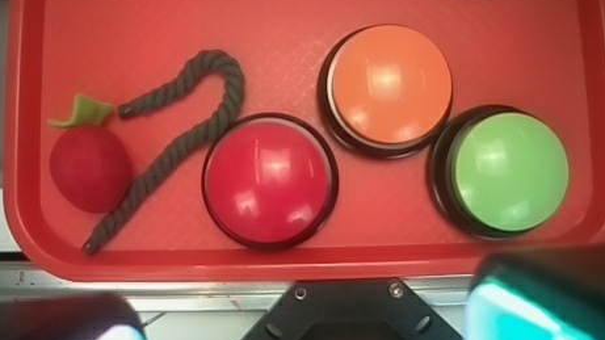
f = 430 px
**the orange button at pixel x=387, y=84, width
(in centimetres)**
7.5 centimeters

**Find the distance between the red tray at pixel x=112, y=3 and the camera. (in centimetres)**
28.8 centimeters

